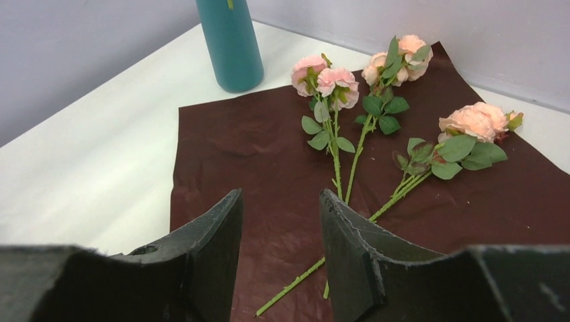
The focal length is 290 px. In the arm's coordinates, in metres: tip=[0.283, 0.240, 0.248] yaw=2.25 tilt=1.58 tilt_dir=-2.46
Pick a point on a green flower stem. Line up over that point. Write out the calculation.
Green flower stem: at (317, 265)
Spot straight below the gripper: (305, 307)
Gap right in the image ≈ 0.016 m
Gap up in the image ≈ 0.046 m
Image right, in the arm's axes = (cos(yaw), sin(yaw)) = (cos(2.25), sin(2.25)) = (-0.628, 0.778)
Image up, in the arm's axes = (-sin(yaw), cos(yaw)) = (-0.778, -0.628)
Move = gap right × image right + gap up × image up = 0.016 × (-0.628, 0.778) + 0.046 × (-0.778, -0.628) = (-0.046, -0.016) m
Goal = tip + move = (0.283, 0.240) + (-0.046, -0.016) = (0.237, 0.224) m
Length of the move = √((-0.046)² + (-0.016)²) = 0.049 m
Lined up before the move (within 0.02 m)? 0.049 ≥ 0.02, so no
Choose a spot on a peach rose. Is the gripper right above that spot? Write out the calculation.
Peach rose: at (335, 78)
Spot straight below the gripper: (305, 307)
Gap right in the image ≈ 0.069 m
Gap up in the image ≈ 0.339 m
Image right, in the arm's axes = (cos(yaw), sin(yaw)) = (cos(2.25), sin(2.25)) = (-0.628, 0.778)
Image up, in the arm's axes = (-sin(yaw), cos(yaw)) = (-0.778, -0.628)
Move = gap right × image right + gap up × image up = 0.069 × (-0.628, 0.778) + 0.339 × (-0.778, -0.628) = (-0.307, -0.159) m
Goal = tip + move = (0.283, 0.240) + (-0.307, -0.159) = (-0.024, 0.081) m
Length of the move = √((-0.307)² + (-0.159)²) = 0.346 m
Lined up (within 0.02 m)? 0.346 ≥ 0.02, so no
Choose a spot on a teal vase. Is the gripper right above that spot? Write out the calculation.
Teal vase: at (226, 23)
Spot straight below the gripper: (305, 307)
Gap right in the image ≈ -0.100 m
Gap up in the image ≈ 0.384 m
Image right, in the arm's axes = (cos(yaw), sin(yaw)) = (cos(2.25), sin(2.25)) = (-0.628, 0.778)
Image up, in the arm's axes = (-sin(yaw), cos(yaw)) = (-0.778, -0.628)
Move = gap right × image right + gap up × image up = -0.100 × (-0.628, 0.778) + 0.384 × (-0.778, -0.628) = (-0.236, -0.319) m
Goal = tip + move = (0.283, 0.240) + (-0.236, -0.319) = (0.047, -0.079) m
Length of the move = √((-0.236)² + (-0.319)²) = 0.397 m
Lined up (within 0.02 m)? 0.397 ≥ 0.02, so no
